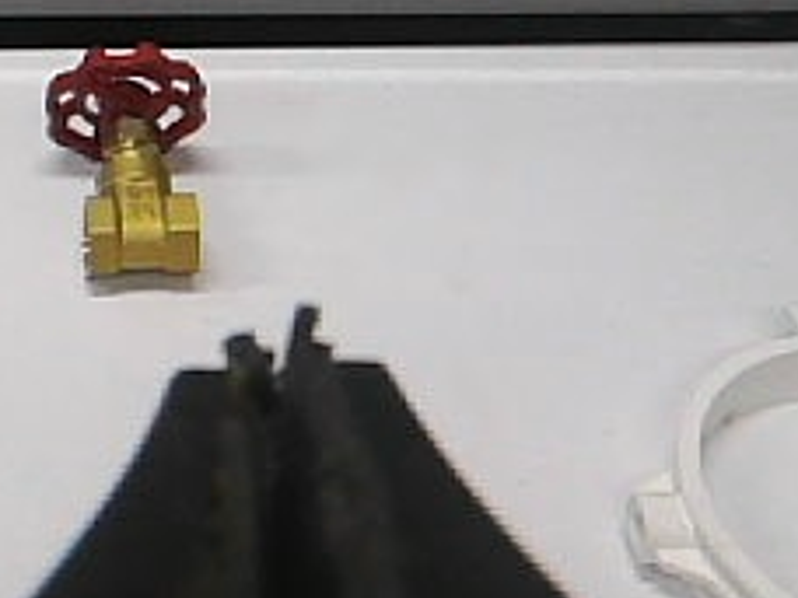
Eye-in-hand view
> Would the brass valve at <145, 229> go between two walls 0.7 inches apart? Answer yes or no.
No
